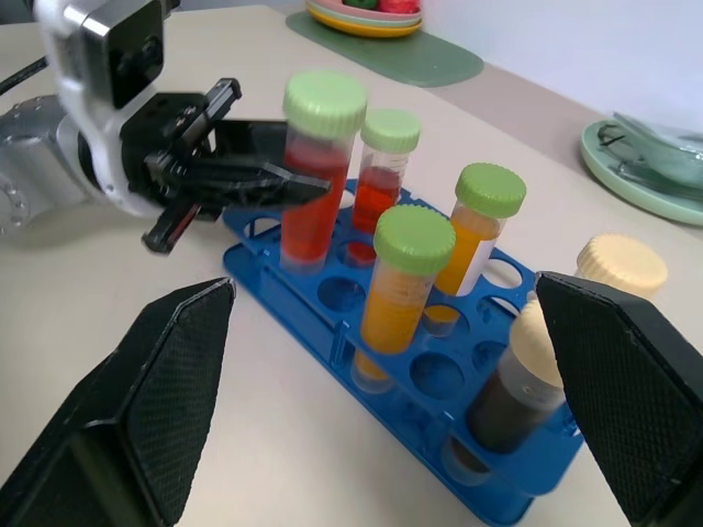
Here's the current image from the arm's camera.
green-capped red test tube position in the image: (x=319, y=175)
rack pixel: (x=330, y=318)
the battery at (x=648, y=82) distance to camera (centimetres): Not in the image
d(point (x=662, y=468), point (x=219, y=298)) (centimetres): 8.0
